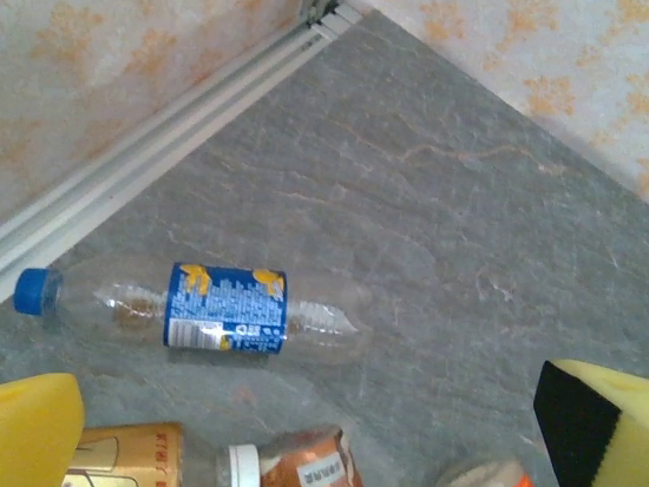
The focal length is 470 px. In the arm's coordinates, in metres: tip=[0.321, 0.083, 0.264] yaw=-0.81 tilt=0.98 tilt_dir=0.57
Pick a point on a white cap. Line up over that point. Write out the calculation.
White cap: pixel (244, 459)
Where the gripper would land: (212, 442)
Gap right in the image ≈ 0.016 m
Gap up in the image ≈ -0.011 m
Image right, in the arm's axes = (cos(yaw), sin(yaw)) = (cos(-0.81), sin(-0.81)) = (0.689, -0.724)
Image up, in the arm's axes = (-sin(yaw), cos(yaw)) = (0.724, 0.689)
Move = gap right · image right + gap up · image up = 0.016 · (0.689, -0.724) + (-0.011) · (0.724, 0.689) = (0.003, -0.019) m
New position = tip + move = (0.321, 0.083) + (0.003, -0.019) = (0.324, 0.064) m
Length of the move = √(0.003² + (-0.019)²) = 0.019 m
Lined up already (within 0.02 m)? 0.019 < 0.02, so yes
